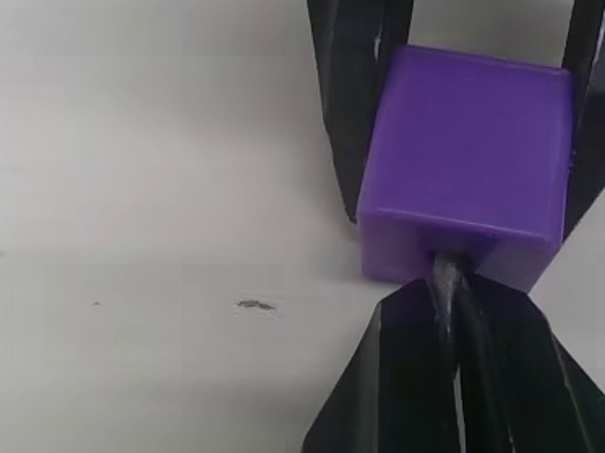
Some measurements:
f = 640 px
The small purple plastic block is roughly 1 in across.
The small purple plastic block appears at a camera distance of 4 in.
